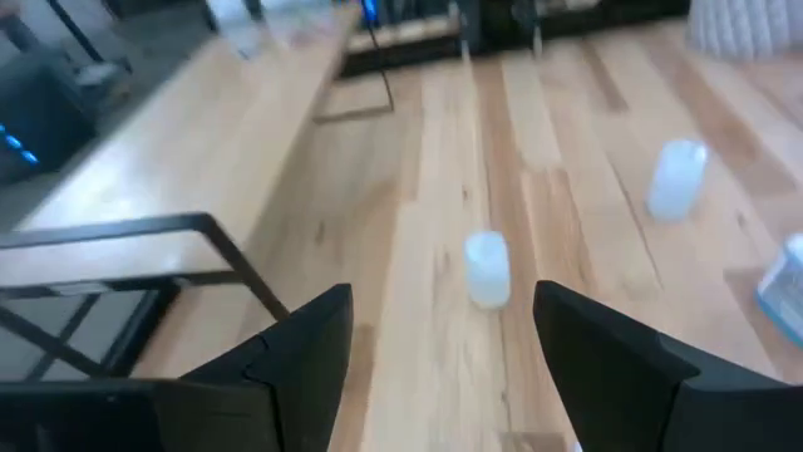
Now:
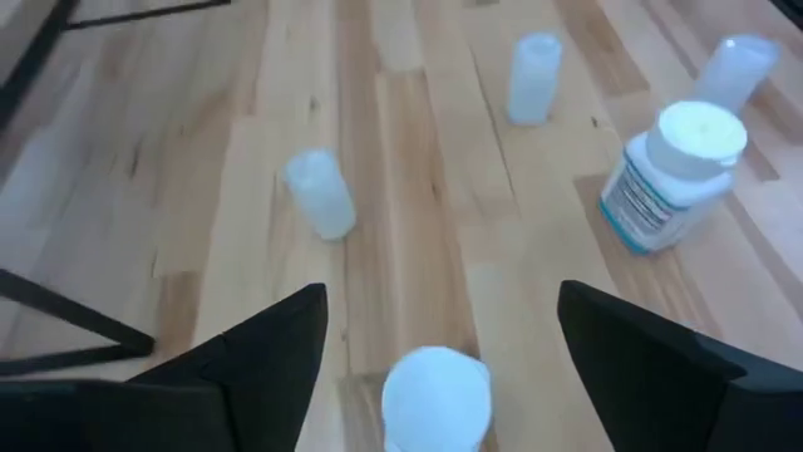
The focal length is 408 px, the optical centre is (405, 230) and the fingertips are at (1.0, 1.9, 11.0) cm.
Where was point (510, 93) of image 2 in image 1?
[651, 191]
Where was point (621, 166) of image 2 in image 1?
[781, 262]
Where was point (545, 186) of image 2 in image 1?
[693, 277]
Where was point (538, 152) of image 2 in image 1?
[683, 245]
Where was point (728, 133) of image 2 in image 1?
out of view
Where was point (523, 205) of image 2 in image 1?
[672, 293]
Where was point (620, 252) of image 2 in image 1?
[787, 350]
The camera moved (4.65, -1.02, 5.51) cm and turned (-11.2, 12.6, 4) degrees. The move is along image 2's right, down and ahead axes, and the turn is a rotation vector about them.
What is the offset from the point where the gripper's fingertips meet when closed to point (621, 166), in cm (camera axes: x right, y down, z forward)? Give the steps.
In image 1: (781, 262)
Lens distortion: small, but the point shifts too little to triangulate reliably
Depth: about 23.6 cm
Right of the camera = (x - centre x) * depth / focal length = (621 - 405) * 23.6 / 408 = 12.5 cm
Down from the camera = (y - centre y) * depth / focal length = (166 - 230) * 23.6 / 408 = -3.7 cm
Offset = (right, down, depth) - fingertips = (12.5, -3.7, 23.6) - (1.0, 1.9, 11.0) = (11.5, -5.6, 12.6) cm
Between the fingers? no
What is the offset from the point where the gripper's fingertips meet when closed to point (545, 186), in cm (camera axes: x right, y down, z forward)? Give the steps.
In image 1: (693, 277)
Lens distortion: small, but the point shifts too little to triangulate reliably
Depth: about 28.7 cm
Right of the camera = (x - centre x) * depth / focal length = (545 - 405) * 28.7 / 408 = 9.8 cm
Down from the camera = (y - centre y) * depth / focal length = (186 - 230) * 28.7 / 408 = -3.1 cm
Offset = (right, down, depth) - fingertips = (9.8, -3.1, 28.7) - (1.0, 1.9, 11.0) = (8.8, -5.0, 17.7) cm
Between the fingers? no
